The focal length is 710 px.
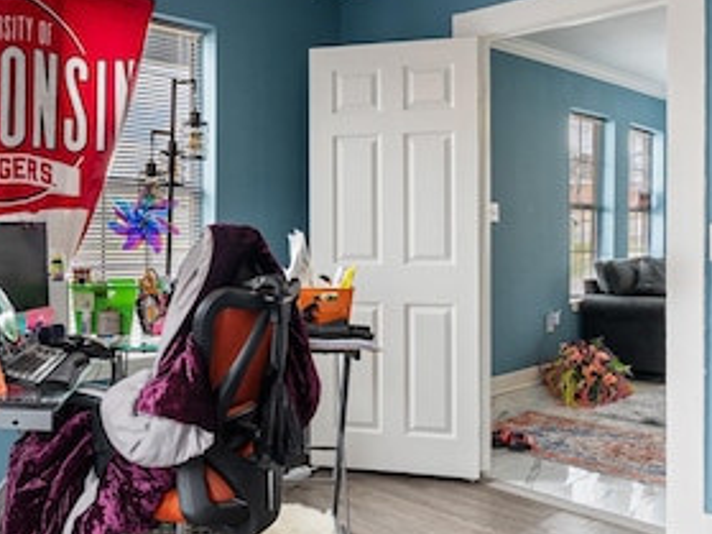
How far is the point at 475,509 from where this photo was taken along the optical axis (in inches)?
134

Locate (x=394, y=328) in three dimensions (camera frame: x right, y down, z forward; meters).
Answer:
(0.16, 0.31, 3.82)

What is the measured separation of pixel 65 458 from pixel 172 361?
0.47 m

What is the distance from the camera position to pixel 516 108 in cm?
572

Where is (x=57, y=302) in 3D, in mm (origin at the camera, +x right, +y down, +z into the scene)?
(-1196, 148, 2683)

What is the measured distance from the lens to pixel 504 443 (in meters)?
4.47

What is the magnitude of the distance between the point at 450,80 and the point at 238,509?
8.45 ft

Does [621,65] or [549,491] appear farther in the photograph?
[621,65]

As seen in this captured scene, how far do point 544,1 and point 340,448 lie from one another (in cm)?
226

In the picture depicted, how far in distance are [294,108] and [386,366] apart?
1496mm

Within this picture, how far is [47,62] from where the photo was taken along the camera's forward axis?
276 centimetres

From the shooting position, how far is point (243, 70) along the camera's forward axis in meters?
3.73

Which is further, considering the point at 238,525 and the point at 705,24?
the point at 705,24

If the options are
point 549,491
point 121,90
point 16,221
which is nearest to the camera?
point 16,221

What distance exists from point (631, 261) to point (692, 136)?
12.0 ft

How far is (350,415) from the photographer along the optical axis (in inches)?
152

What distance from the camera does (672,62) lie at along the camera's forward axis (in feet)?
10.7

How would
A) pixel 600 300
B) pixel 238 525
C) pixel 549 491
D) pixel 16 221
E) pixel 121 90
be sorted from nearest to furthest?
pixel 238 525 < pixel 16 221 < pixel 121 90 < pixel 549 491 < pixel 600 300

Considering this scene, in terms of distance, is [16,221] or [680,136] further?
[680,136]

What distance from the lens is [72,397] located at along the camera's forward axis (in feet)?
6.25

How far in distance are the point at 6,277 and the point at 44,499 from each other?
811mm

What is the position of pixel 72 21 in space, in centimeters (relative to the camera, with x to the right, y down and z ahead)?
(-123, -107, 287)

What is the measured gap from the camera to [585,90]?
6.58m
